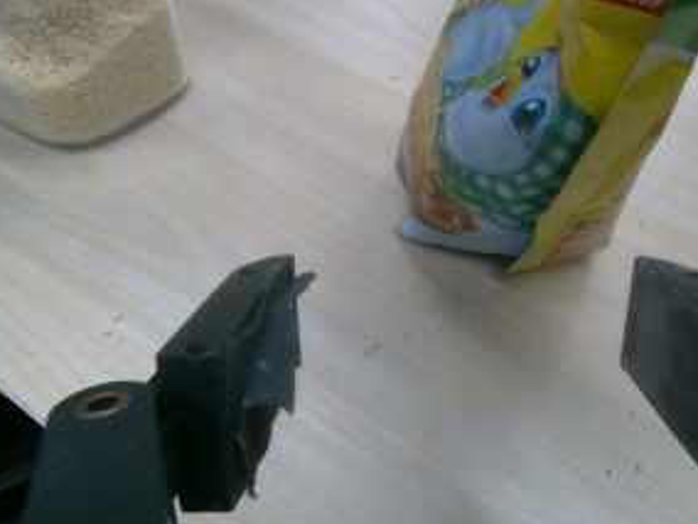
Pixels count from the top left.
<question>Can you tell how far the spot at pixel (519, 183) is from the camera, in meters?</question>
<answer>0.132</answer>
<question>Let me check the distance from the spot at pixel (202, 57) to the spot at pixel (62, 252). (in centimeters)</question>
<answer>12.0</answer>
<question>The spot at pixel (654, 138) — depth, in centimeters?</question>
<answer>11.1</answer>
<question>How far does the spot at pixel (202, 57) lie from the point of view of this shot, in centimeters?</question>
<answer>26.3</answer>
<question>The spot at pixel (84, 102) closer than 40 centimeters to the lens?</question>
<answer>Yes</answer>
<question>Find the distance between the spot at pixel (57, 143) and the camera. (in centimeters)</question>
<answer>22.5</answer>
